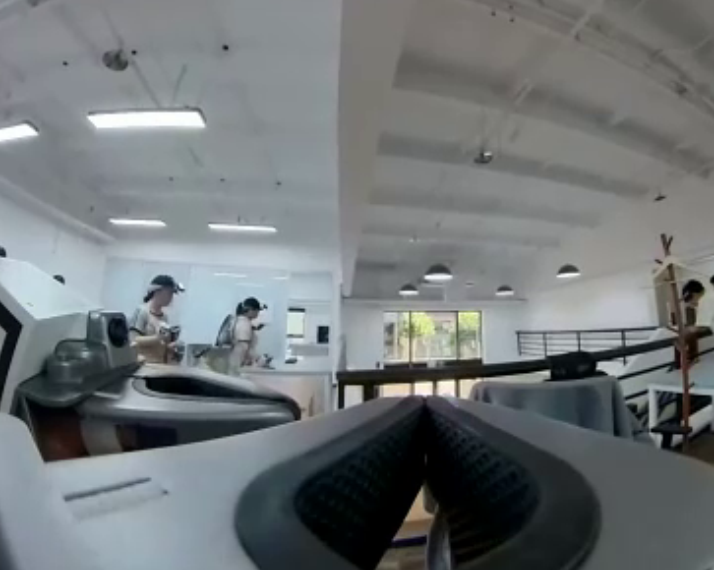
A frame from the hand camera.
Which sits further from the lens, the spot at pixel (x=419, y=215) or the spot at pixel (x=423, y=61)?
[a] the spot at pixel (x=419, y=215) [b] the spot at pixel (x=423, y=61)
a
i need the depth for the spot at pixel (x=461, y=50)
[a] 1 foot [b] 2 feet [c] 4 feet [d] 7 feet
d
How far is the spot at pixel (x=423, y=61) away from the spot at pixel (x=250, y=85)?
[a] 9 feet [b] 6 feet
b
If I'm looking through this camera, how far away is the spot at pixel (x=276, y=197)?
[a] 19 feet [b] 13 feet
a
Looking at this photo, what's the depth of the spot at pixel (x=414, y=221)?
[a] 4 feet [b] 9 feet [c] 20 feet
c
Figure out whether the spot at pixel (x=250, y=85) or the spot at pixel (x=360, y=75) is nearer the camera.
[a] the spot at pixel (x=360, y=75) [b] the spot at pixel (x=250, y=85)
a
